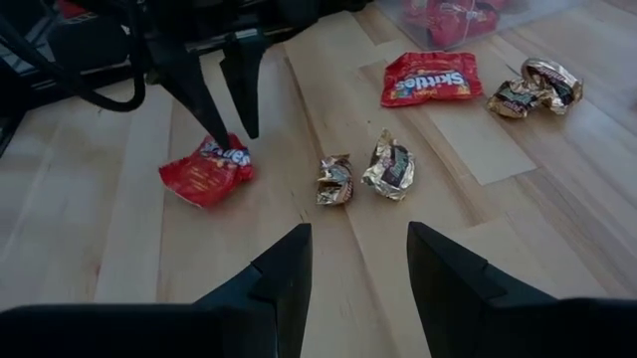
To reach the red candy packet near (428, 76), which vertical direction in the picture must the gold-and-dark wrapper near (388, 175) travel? up
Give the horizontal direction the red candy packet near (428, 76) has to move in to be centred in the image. left
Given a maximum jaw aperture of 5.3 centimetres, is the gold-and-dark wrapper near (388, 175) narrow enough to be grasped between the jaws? Yes.
